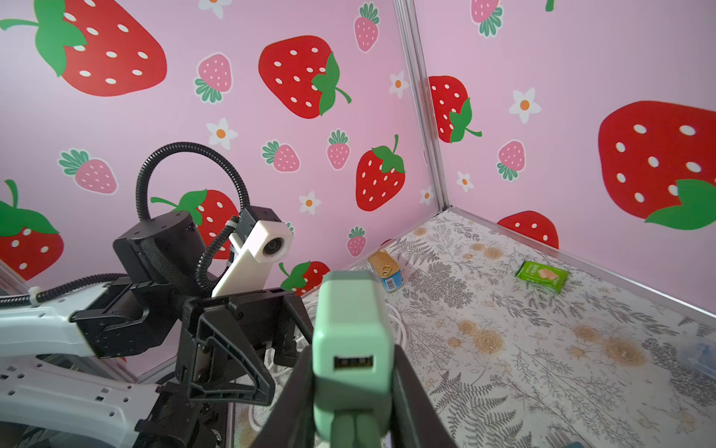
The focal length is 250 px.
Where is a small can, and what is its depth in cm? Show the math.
Position in the image: (385, 271)
Endpoints: (377, 252), (399, 288)
Apparent span = sqrt((399 - 377)^2 + (288 - 252)^2) = 42 px
Actual span ≈ 10.2 cm
Distance = focal length * actual span / apparent span = 250 * 10.2 / 42 = 60.7 cm
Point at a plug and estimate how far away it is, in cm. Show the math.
Position in the image: (351, 341)
Endpoints: (312, 359), (393, 359)
Apparent span = 393 - 312 = 81 px
Actual span ≈ 2.5 cm
Distance = focal length * actual span / apparent span = 250 * 2.5 / 81 = 7.7 cm
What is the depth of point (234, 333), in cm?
19.6
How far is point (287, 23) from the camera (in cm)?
55.7
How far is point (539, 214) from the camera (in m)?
0.564
